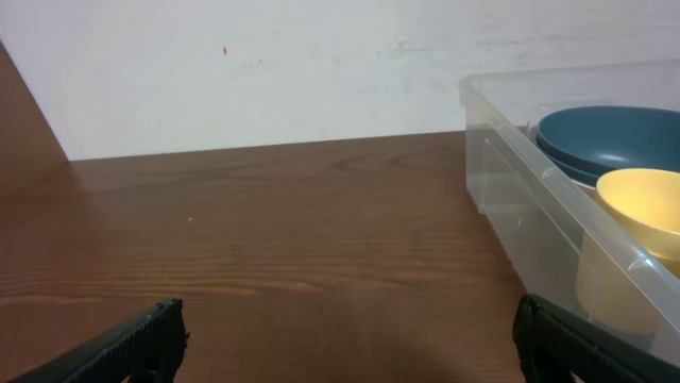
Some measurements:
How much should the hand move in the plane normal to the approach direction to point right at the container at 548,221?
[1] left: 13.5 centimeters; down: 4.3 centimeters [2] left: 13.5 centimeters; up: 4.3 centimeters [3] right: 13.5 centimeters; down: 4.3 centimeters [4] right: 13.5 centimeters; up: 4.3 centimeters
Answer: [3] right: 13.5 centimeters; down: 4.3 centimeters
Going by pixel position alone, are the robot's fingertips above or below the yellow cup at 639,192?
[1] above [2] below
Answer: [2] below
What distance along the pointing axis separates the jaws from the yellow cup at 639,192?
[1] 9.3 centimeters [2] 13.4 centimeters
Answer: [2] 13.4 centimeters
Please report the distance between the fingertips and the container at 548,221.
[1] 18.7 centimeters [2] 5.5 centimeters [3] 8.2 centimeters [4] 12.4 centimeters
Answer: [1] 18.7 centimeters
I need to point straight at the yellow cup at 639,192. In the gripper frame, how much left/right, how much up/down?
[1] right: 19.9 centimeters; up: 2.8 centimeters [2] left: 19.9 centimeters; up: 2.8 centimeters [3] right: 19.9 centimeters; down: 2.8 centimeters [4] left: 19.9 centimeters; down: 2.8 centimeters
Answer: [3] right: 19.9 centimeters; down: 2.8 centimeters
